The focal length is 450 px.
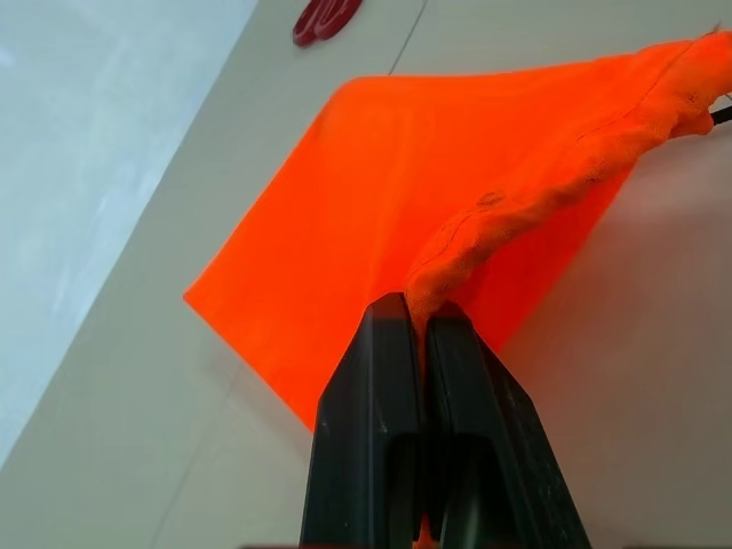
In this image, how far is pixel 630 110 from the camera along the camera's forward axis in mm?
78

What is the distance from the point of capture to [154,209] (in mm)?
531

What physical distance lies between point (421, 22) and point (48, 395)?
1.853 feet

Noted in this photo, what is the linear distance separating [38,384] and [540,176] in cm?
66.4

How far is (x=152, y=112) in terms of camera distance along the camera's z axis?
0.58 meters

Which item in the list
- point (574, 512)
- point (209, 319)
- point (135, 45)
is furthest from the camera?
point (135, 45)

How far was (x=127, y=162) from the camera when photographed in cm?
56.9

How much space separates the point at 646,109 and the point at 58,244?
625 millimetres

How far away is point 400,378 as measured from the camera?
0.219ft

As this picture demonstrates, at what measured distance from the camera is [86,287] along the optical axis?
556 mm

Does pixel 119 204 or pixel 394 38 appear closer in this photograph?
pixel 394 38

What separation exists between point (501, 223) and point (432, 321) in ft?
0.07

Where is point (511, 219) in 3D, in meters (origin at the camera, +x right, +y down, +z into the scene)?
(0.024, -0.010, 0.075)

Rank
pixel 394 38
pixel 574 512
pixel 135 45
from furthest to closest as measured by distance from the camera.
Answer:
pixel 135 45
pixel 394 38
pixel 574 512

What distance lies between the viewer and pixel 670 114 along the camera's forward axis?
0.248ft

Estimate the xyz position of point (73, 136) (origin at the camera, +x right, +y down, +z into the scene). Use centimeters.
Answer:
(-34.8, -16.6, 53.4)

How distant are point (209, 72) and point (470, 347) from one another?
2.090 feet

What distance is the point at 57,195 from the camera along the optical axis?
53.3 cm

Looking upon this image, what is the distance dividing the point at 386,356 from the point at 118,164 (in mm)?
605

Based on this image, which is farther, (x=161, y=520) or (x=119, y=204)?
(x=119, y=204)

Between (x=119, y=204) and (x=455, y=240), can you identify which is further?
(x=119, y=204)

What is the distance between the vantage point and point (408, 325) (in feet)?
0.24

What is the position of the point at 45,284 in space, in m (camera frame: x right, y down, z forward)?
(-0.388, 0.010, 0.541)
